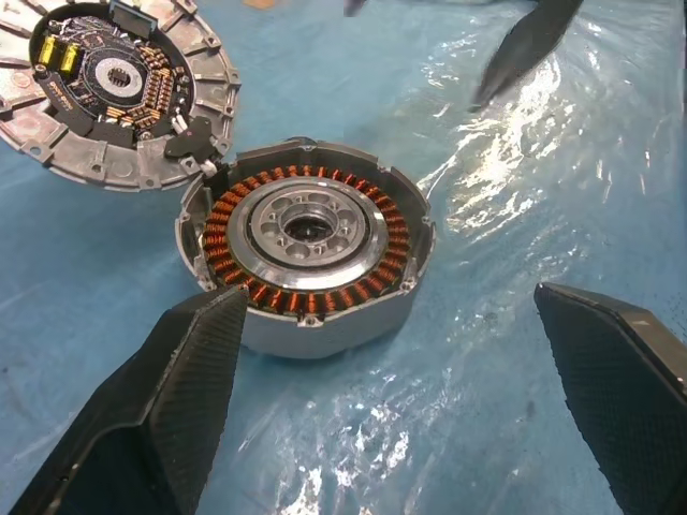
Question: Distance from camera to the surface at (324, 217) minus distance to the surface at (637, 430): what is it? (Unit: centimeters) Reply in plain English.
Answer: It's 10.0 centimeters farther away.

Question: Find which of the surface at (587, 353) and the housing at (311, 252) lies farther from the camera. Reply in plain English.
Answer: The housing at (311, 252).

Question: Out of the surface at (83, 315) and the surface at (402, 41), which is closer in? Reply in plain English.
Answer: The surface at (83, 315) is closer.

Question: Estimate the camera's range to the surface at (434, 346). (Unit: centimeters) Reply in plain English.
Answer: It's 16.9 centimeters away.

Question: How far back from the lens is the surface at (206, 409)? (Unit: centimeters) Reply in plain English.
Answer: About 7.8 centimeters from the camera.

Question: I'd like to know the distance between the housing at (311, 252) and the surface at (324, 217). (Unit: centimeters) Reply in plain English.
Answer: Around 2.2 centimeters, point to point.

